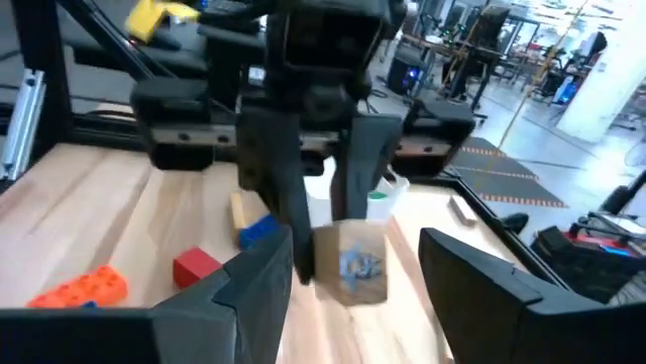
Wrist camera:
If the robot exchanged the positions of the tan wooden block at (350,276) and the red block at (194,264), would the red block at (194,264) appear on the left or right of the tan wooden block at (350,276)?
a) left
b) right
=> b) right
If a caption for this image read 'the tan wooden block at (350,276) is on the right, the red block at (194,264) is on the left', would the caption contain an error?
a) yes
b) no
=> b) no
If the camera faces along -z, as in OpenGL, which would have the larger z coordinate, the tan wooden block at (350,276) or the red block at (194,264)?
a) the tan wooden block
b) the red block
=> a) the tan wooden block
